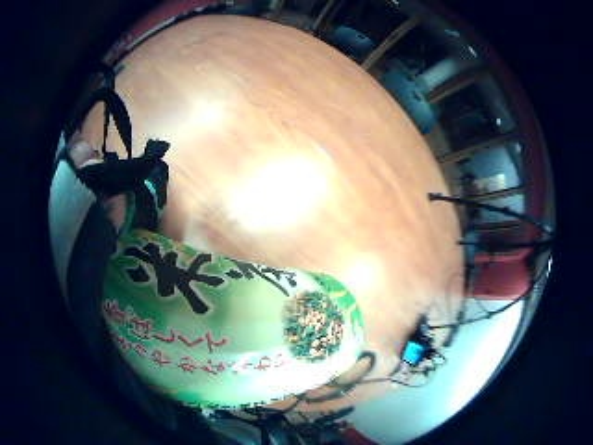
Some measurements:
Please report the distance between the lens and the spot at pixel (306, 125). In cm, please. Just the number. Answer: 26.9
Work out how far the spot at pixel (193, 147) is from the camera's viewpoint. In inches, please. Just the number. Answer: 7.8
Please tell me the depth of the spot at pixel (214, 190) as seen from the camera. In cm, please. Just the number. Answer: 20.9
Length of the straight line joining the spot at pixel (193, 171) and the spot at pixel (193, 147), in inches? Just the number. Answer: 1.9
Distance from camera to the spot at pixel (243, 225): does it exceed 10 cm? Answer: yes
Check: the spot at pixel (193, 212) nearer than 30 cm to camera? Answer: yes
